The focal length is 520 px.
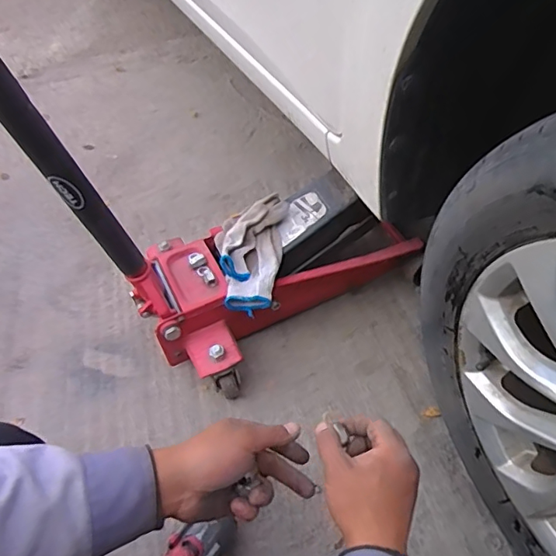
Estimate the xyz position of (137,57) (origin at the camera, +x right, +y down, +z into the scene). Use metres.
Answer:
(-0.485, -0.764, 1.784)

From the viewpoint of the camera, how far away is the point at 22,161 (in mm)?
1440

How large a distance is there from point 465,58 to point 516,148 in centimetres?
13.0

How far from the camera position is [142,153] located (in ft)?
4.487

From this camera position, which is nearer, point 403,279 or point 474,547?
point 474,547

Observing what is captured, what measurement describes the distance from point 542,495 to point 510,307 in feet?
0.701

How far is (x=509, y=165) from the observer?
0.444 meters

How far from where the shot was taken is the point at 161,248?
98.7 centimetres

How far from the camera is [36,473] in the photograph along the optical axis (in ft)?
1.361

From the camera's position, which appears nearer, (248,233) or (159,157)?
(248,233)

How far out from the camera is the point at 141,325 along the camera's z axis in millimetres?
1016

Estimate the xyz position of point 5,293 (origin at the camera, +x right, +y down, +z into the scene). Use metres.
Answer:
(-0.584, 0.032, 1.103)

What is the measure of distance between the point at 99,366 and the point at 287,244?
16.42 inches

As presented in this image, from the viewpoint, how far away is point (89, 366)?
955mm

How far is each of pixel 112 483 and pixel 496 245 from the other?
0.405m

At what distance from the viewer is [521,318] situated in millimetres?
539

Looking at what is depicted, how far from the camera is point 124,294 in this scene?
1.048 metres

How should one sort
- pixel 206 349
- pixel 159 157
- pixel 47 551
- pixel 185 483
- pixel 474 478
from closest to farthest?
pixel 47 551
pixel 185 483
pixel 474 478
pixel 206 349
pixel 159 157

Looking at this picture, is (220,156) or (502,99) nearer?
(502,99)

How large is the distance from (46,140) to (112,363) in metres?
0.478

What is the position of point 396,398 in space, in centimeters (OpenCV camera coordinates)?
(19.7, 20.1, 85.8)

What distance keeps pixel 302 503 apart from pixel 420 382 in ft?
0.939

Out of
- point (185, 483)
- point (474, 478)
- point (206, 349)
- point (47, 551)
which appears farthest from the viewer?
point (206, 349)
